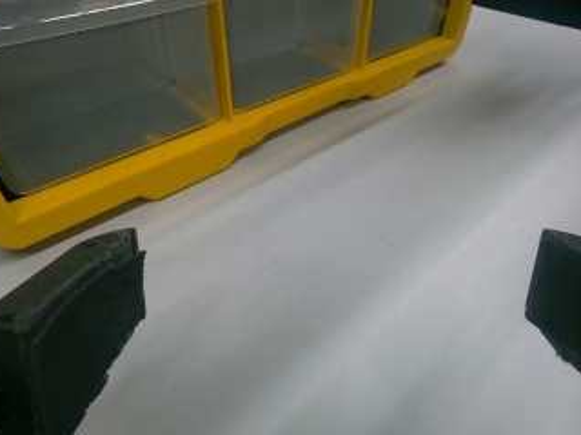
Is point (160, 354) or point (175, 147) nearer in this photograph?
point (160, 354)

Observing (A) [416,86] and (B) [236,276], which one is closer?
(B) [236,276]

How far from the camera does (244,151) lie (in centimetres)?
26.5

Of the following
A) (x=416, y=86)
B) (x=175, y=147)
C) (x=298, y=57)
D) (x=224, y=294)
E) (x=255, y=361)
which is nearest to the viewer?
(x=255, y=361)

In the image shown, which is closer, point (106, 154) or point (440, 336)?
point (440, 336)

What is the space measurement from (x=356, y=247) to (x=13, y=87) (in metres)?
0.166

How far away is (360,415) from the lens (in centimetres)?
14.5

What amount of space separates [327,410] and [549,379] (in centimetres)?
9.0

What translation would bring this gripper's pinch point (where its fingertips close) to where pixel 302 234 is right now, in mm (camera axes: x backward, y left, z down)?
(-98, 6, 2)

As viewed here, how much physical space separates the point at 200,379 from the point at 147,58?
14.6cm

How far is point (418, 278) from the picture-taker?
19.1 cm

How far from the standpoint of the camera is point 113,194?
20.1cm

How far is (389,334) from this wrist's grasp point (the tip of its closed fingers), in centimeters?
7.7

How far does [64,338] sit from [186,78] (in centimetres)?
17.0

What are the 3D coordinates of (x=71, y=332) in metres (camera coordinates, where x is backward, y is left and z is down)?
(-0.067, 0.037, 0.019)

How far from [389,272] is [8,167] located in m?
0.179

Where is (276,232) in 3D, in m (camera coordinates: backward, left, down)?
(-0.213, 0.007, 0.008)

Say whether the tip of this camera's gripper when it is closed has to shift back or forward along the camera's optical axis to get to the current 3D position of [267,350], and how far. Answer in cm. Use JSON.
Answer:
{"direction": "forward", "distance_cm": 5.0}

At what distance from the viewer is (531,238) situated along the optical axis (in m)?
0.211

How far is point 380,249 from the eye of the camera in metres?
0.205

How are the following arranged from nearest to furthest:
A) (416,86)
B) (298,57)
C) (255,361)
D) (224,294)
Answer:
(255,361)
(224,294)
(298,57)
(416,86)

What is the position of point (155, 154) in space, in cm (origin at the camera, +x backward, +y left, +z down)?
(-21.2, 7.2, -3.3)

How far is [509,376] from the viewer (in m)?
0.155

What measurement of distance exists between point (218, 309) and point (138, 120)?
0.342 feet

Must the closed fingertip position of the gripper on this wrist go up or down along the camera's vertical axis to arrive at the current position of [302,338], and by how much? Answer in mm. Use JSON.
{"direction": "down", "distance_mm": 44}

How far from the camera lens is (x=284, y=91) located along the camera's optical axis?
0.259 m

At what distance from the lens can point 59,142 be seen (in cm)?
18.1
